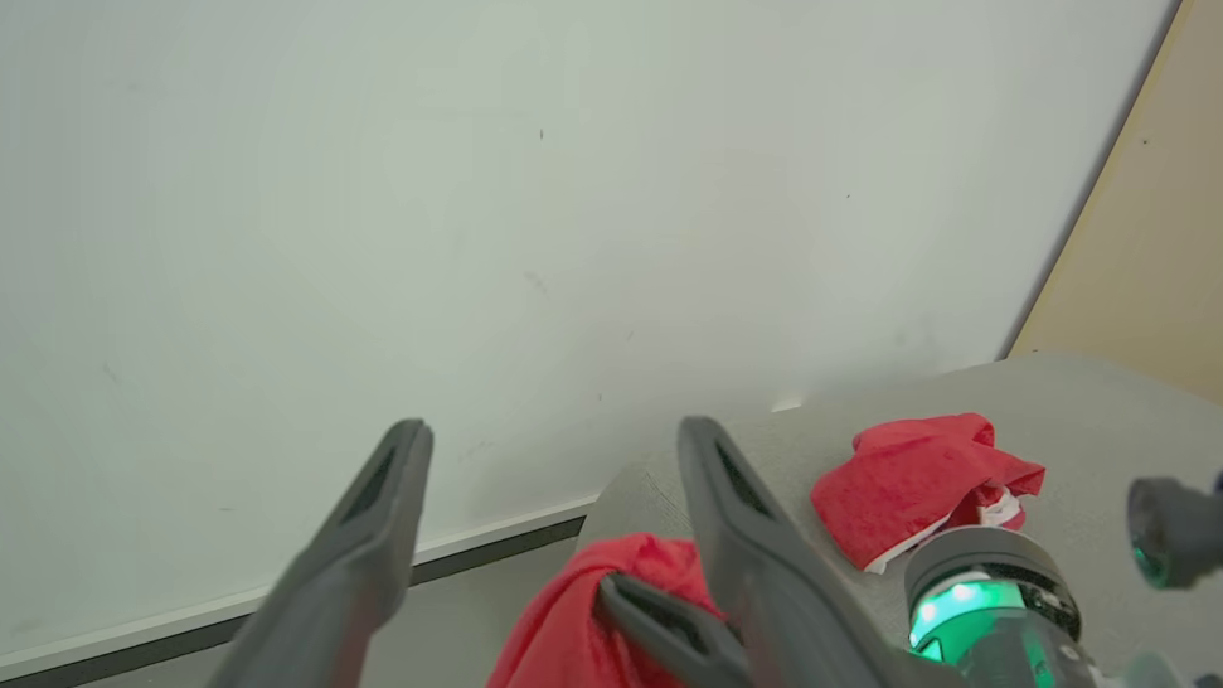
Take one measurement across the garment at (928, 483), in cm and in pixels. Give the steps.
Physical size ≈ 16.6 cm
Edges: (820, 517), (1015, 456)
Apparent size = √((1015 - 820)² + (517 - 456)²) = 204 px
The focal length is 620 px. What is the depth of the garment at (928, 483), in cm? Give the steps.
Depth = focal length · physical size / apparent size = 620 · 16.6 / 204 = 50.5 cm
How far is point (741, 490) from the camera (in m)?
0.09
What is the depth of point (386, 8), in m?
0.52
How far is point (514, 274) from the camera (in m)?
0.71
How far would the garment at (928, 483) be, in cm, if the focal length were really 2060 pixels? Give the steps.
Depth = focal length · physical size / apparent size = 2060 · 16.6 / 204 = 167.6 cm
